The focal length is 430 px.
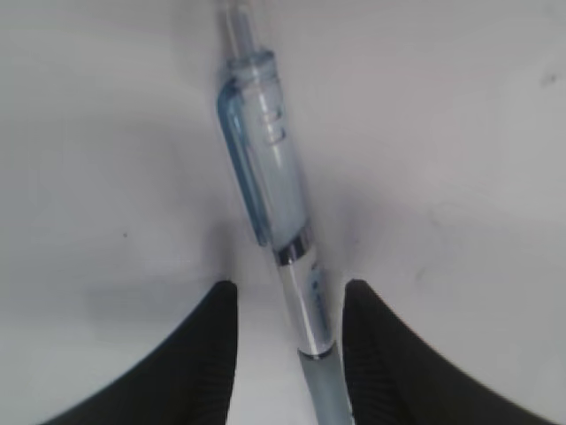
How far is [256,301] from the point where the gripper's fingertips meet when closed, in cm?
1.3

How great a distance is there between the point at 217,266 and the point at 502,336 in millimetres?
98

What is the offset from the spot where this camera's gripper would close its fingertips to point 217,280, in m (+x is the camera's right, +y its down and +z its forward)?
(-0.021, -0.008, 0.003)

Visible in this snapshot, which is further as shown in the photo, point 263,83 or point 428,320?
point 428,320

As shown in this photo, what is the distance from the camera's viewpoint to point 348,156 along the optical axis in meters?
0.11

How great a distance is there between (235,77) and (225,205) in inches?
1.35

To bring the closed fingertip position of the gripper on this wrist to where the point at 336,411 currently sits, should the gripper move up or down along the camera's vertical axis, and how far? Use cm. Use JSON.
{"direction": "down", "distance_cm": 3.4}

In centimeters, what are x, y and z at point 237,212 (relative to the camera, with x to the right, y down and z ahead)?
(-1.2, 0.4, 11.6)

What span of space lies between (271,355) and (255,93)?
8.3 cm

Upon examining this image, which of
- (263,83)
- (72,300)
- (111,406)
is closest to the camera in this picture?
(111,406)

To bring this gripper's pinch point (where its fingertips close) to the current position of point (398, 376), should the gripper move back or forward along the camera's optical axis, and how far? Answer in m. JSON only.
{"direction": "back", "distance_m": 0.046}

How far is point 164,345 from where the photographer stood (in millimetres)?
86

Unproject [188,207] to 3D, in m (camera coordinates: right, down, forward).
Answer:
(-0.025, 0.003, 0.113)

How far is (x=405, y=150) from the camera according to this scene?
115mm

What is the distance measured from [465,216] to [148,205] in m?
0.09

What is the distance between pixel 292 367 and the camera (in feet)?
0.46

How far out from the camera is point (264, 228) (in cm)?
11.2

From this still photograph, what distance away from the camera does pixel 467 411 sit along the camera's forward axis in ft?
0.21

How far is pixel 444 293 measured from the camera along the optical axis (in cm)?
13.6

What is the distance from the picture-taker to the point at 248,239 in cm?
12.0

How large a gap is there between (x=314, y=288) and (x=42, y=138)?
7.7cm

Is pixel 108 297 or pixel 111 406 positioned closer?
pixel 111 406

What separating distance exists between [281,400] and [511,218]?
0.09 m

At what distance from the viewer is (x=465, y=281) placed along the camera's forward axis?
13.5 centimetres

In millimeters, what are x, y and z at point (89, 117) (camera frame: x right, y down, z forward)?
(-45, -19, 102)

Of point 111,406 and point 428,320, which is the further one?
point 428,320

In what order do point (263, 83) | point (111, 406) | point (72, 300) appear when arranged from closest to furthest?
point (111, 406), point (263, 83), point (72, 300)
